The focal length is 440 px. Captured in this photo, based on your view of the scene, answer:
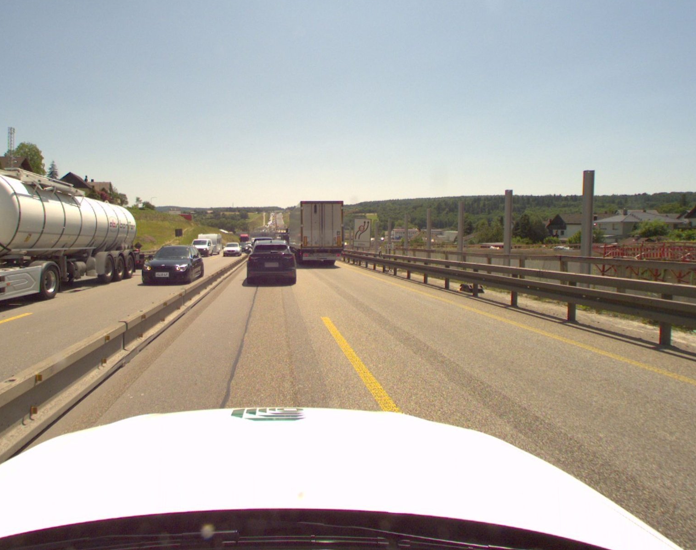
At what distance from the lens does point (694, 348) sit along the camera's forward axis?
727 cm

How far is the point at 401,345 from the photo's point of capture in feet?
22.1

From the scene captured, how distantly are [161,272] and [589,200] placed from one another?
49.0 ft

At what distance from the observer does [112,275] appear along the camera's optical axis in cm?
1581

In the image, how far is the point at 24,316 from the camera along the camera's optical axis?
27.3 ft

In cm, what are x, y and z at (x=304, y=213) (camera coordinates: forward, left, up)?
(2602, 272, 359)

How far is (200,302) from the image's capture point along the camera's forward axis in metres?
10.9

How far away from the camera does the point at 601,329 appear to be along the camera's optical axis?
8580mm

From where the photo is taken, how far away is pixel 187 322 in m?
8.09

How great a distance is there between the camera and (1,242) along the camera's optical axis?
8.71 m

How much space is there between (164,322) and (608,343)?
6.93m

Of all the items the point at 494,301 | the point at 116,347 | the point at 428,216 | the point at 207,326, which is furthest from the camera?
the point at 428,216

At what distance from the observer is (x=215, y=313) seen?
9270 mm

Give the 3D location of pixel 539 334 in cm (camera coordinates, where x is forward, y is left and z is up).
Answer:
(792, -294, -91)

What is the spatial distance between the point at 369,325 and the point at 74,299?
835cm

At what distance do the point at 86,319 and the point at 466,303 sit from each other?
8677 millimetres

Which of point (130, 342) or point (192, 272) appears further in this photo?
point (192, 272)

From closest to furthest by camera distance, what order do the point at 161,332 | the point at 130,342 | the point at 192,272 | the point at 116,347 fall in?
1. the point at 116,347
2. the point at 130,342
3. the point at 161,332
4. the point at 192,272

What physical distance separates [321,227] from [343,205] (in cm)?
185

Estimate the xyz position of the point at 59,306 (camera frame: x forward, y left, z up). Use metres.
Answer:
(9.75, 7.03, -0.80)

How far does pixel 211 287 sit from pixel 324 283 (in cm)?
464

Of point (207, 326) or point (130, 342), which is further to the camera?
point (207, 326)

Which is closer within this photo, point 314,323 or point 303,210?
point 314,323
